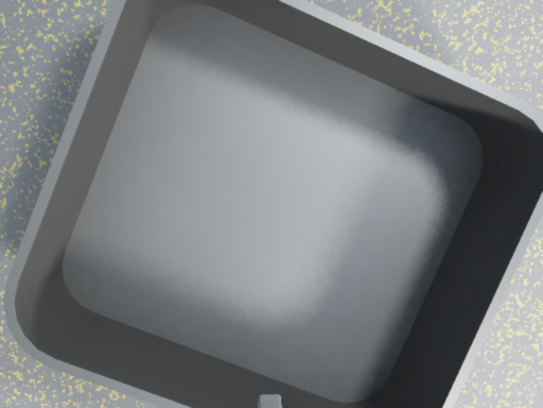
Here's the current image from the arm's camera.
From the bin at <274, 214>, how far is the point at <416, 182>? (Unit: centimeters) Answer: 8.4 cm
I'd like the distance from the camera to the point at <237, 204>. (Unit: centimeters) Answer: 30.0 cm
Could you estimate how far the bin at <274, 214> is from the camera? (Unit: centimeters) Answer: 30.2 cm
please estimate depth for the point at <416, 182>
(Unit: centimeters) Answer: 30.6 cm
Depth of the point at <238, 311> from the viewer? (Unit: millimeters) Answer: 307 mm
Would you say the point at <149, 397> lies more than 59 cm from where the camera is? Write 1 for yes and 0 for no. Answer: 0
